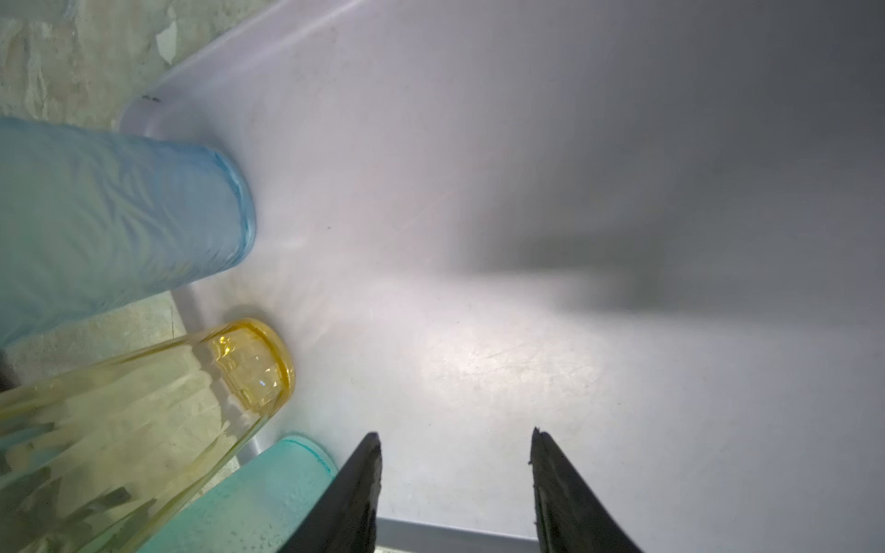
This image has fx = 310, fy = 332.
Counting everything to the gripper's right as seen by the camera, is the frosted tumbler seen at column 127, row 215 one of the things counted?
No.
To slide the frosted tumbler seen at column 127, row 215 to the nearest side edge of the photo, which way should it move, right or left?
Left.
